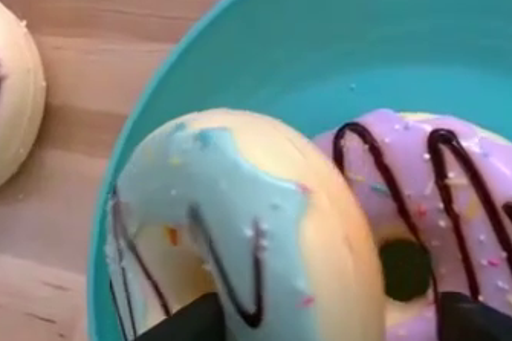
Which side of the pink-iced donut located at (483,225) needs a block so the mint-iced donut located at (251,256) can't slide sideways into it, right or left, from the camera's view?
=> Left
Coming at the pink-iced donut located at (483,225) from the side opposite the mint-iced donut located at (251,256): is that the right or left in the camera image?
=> Right
